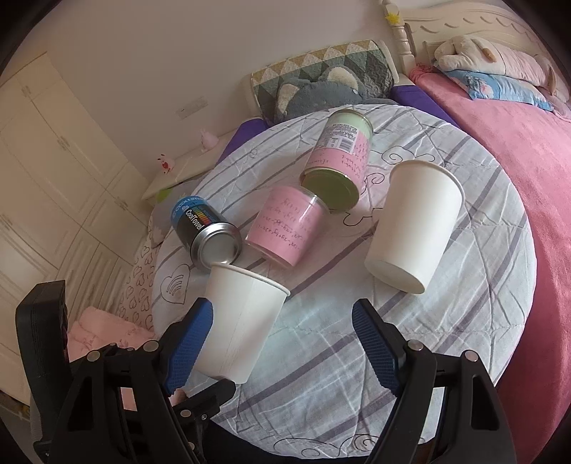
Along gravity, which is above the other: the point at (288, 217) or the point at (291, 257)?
The point at (288, 217) is higher.
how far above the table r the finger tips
The tips are 6.4 centimeters up.
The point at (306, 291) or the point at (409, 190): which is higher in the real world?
It's the point at (409, 190).
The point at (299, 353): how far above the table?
It's 0.0 centimeters up.
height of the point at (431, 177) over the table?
Its height is 6.5 centimeters.
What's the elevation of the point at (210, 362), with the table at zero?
It's 4.7 centimeters up.
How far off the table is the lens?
The camera is at 17.9 centimeters.
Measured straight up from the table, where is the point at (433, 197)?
Its height is 5.9 centimeters.
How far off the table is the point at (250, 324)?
It's 4.3 centimeters up.
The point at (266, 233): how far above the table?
It's 4.9 centimeters up.
